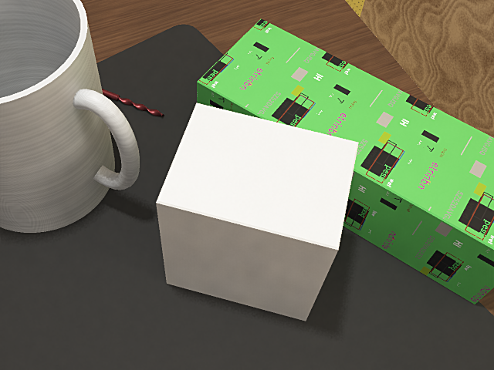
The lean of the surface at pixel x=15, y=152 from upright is 0°.
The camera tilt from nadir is 33°.
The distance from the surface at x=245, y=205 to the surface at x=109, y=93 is 18.9 cm.
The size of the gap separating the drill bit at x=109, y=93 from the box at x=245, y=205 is 6.9 cm.
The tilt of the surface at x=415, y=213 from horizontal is 90°.
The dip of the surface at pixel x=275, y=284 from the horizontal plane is 90°.
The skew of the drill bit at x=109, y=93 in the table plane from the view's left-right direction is 23°.
